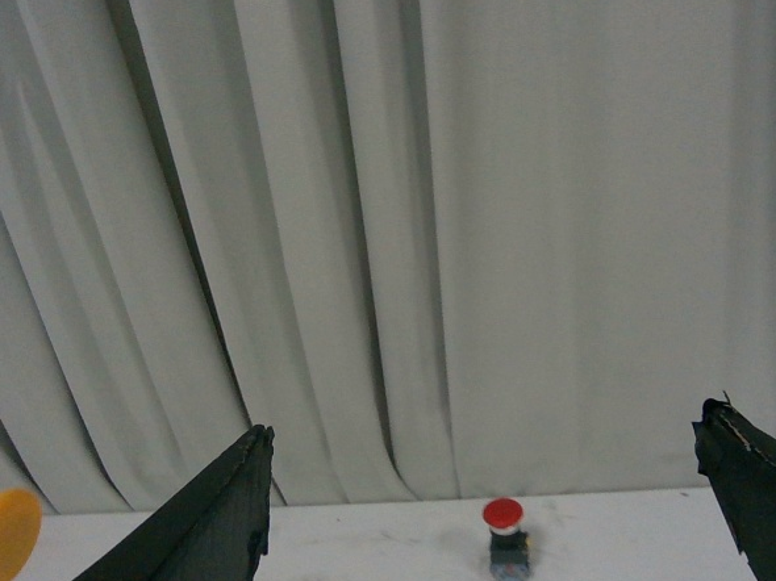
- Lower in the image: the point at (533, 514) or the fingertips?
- In the image, the point at (533, 514) appears lower than the fingertips.
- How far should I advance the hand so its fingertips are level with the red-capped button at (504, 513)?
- Looks like 24.8 cm.
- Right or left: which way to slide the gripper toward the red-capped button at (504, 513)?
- Confirmed: right.
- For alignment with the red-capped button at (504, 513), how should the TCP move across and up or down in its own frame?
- Shift 6.8 cm right and 33.5 cm down.
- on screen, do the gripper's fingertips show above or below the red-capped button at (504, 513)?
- The gripper's fingertips appear above the red-capped button at (504, 513) in the frame.
